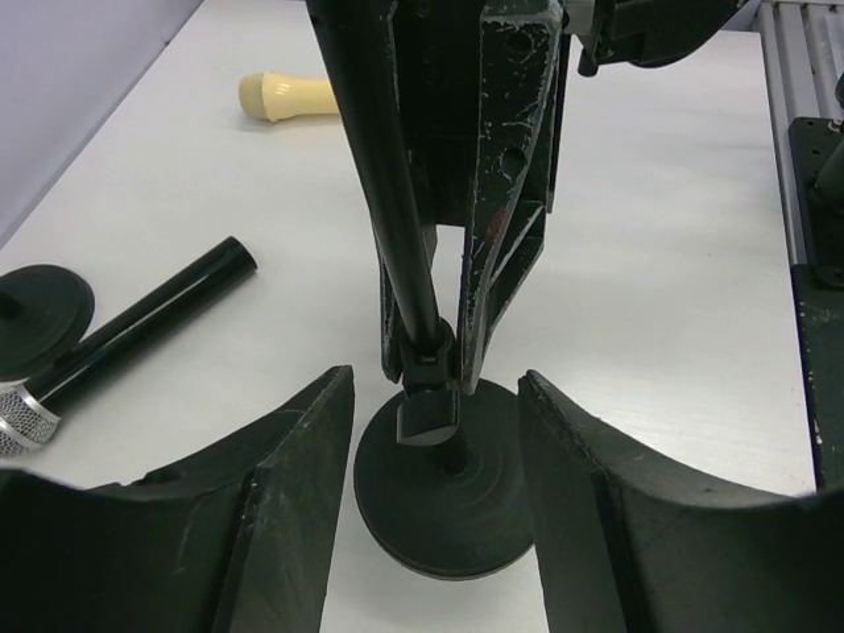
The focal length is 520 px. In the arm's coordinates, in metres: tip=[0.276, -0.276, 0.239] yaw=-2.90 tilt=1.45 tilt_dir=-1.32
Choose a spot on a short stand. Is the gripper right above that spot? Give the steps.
Short stand: pixel (455, 526)
Spot straight below the gripper: (464, 506)
Gap right in the picture ≈ -0.005 m
Gap up in the picture ≈ -0.010 m
Picture right, in the arm's axes = (cos(yaw), sin(yaw)) = (cos(-2.90), sin(-2.90)) = (-0.971, -0.239)
Picture up, in the arm's axes = (-sin(yaw), cos(yaw)) = (0.239, -0.971)
Move = gap right · picture right + gap up · picture up = -0.005 · (-0.971, -0.239) + (-0.010) · (0.239, -0.971) = (0.002, 0.011) m
Target = tip + move = (0.276, -0.276) + (0.002, 0.011) = (0.278, -0.265) m
Distance to move = √(0.002² + 0.011²) = 0.011 m
Lined up (within 0.02 m)? 0.011 < 0.02, so yes
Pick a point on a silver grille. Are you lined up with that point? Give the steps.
Silver grille: pixel (28, 425)
Spot straight below the gripper: (464, 506)
Gap right in the picture ≈ -0.302 m
Gap up in the picture ≈ 0.062 m
Picture right, in the arm's axes = (cos(yaw), sin(yaw)) = (cos(-2.90), sin(-2.90)) = (-0.971, -0.239)
Picture up, in the arm's axes = (-sin(yaw), cos(yaw)) = (0.239, -0.971)
Move = gap right · picture right + gap up · picture up = -0.302 · (-0.971, -0.239) + 0.062 · (0.239, -0.971) = (0.308, 0.012) m
Target = tip + move = (0.276, -0.276) + (0.308, 0.012) = (0.584, -0.264) m
Distance to move = √(0.308² + 0.012²) = 0.308 m
Lined up (within 0.02 m)? 0.308 ≥ 0.02, so no
